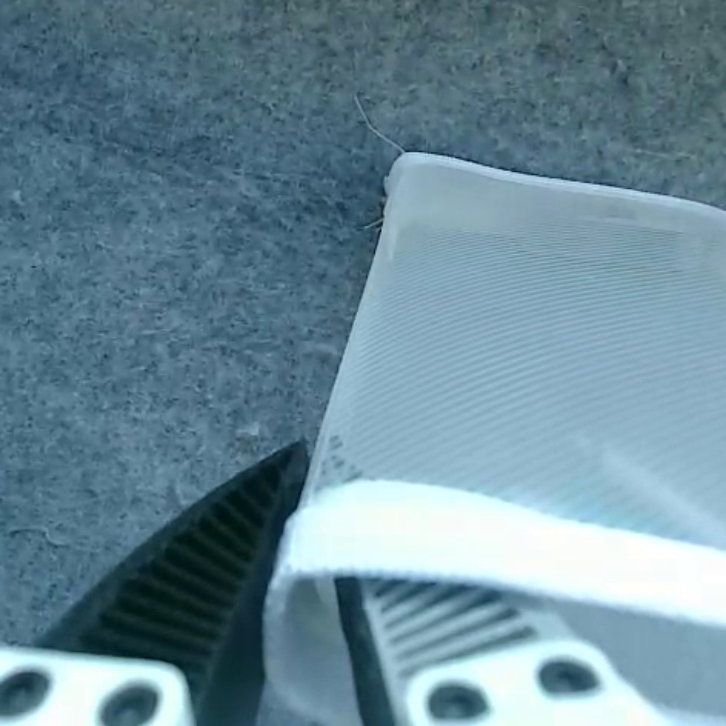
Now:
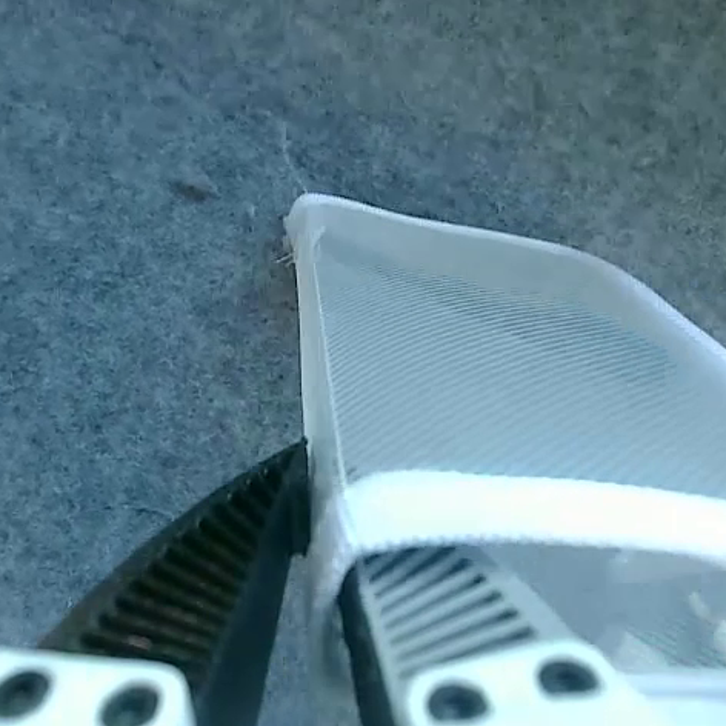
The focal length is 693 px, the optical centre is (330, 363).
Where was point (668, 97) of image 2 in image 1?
out of view
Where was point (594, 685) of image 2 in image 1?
on the gripper
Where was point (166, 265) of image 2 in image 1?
out of view
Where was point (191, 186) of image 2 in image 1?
out of view
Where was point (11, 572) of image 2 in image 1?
out of view
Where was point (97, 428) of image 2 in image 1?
out of view
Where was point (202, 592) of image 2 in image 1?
on the gripper
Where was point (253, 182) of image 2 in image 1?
[8, 165]
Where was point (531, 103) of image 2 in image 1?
out of view
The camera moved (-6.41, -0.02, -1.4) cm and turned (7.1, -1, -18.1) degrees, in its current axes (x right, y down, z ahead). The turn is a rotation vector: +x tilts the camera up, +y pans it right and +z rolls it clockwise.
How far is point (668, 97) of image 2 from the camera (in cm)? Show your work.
In image 1: out of view, so can't triangulate
Depth by eye ≈ 30.7 cm
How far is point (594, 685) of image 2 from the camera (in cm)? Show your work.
In image 1: it moves with the camera, so can't triangulate
Depth by eye ≈ 7.2 cm
